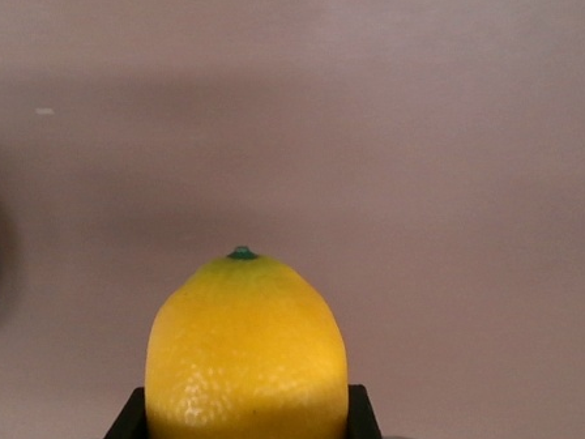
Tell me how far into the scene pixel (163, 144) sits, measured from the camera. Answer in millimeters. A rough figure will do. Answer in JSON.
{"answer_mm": 389}
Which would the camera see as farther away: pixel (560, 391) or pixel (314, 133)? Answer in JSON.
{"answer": "pixel (560, 391)"}
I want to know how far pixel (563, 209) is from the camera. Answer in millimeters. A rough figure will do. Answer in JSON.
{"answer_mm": 396}
